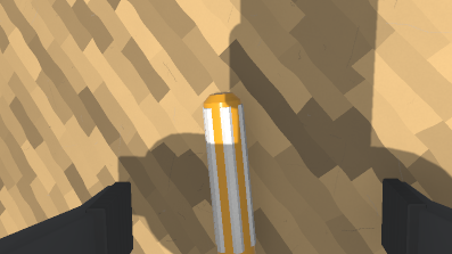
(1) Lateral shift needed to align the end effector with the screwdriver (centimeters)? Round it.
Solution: Left 1 cm
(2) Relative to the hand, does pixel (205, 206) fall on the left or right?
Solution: Left
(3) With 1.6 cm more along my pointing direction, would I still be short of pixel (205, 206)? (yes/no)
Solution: Yes
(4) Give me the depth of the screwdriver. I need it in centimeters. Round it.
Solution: Around 13 cm
